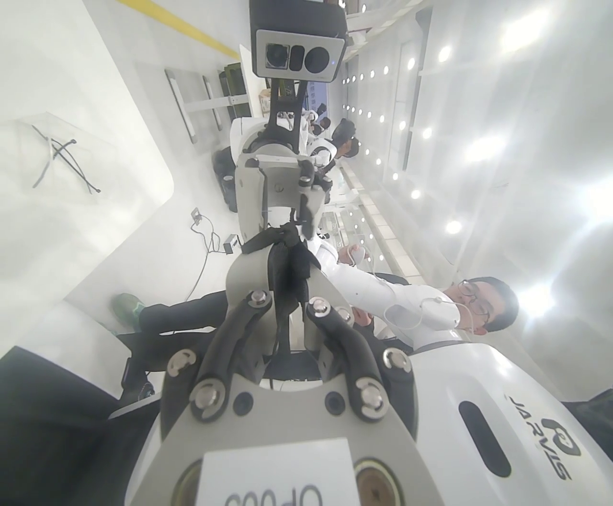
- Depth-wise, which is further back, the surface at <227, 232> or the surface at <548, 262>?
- the surface at <548, 262>
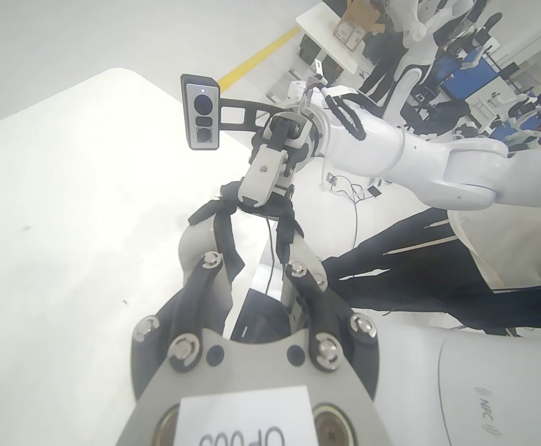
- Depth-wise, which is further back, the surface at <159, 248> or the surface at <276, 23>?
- the surface at <276, 23>
